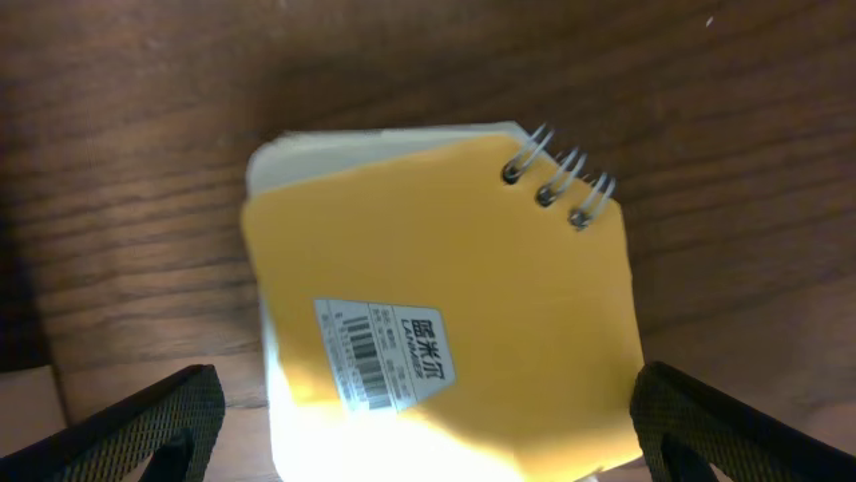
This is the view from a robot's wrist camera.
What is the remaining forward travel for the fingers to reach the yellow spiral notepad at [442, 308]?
0.6 cm
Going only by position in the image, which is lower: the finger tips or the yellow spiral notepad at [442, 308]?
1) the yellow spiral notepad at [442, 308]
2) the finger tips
2
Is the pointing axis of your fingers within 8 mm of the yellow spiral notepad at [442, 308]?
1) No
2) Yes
1
